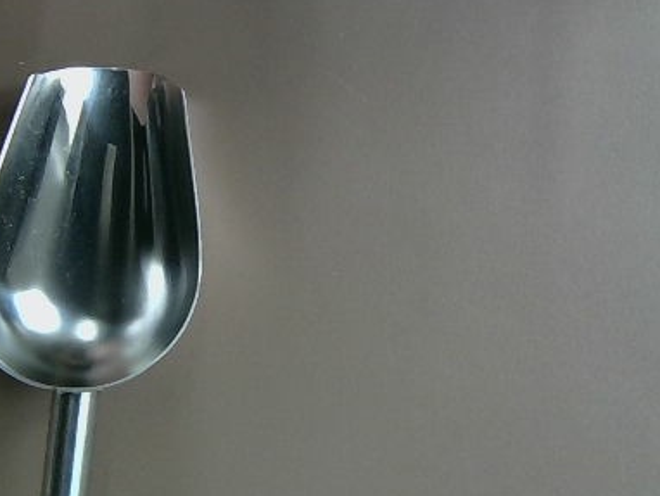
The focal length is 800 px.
Input: Estimate the true distance between the point at (382, 197) and the point at (192, 484).
Output: 16.3 cm.
Input: I'd like the distance from the camera to the point at (486, 415).
Output: 38.6 cm.
Input: Tell me the distance from the viewpoint to the point at (558, 386).
Output: 38.7 cm.
